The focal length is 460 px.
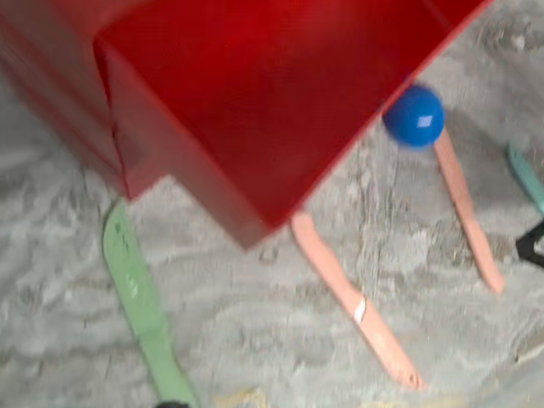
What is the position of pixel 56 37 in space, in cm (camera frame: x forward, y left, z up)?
(17.8, 6.7, 5.2)

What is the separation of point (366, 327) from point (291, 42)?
22.6cm

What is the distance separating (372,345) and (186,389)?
134 mm

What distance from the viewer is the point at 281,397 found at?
354 millimetres

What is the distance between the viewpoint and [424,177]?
41.4 cm

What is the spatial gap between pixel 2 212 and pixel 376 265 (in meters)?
0.255

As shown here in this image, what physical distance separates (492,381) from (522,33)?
37.0cm

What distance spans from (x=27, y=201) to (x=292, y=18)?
0.214 metres

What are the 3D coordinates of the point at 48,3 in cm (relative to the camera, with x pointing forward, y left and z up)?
(15.9, 6.3, 5.7)

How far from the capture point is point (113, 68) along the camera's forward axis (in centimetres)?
16.4

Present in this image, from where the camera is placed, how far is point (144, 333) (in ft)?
1.142

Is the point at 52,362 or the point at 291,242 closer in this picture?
the point at 52,362

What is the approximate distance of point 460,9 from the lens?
0.246 m

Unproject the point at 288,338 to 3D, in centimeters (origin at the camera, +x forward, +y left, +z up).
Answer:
(36.3, -1.6, -9.3)

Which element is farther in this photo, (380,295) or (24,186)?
(380,295)

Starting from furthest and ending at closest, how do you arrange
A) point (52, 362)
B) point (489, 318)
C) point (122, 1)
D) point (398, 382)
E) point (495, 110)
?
point (495, 110) > point (489, 318) > point (398, 382) > point (52, 362) > point (122, 1)

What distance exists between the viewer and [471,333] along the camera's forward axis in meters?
0.389

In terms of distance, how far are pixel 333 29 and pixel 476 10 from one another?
0.261 feet

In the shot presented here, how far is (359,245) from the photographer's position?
0.388m

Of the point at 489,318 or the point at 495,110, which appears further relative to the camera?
the point at 495,110

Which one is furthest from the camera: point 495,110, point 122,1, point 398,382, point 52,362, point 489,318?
point 495,110

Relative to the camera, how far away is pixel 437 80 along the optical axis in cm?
44.1

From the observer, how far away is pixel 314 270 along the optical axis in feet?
1.238
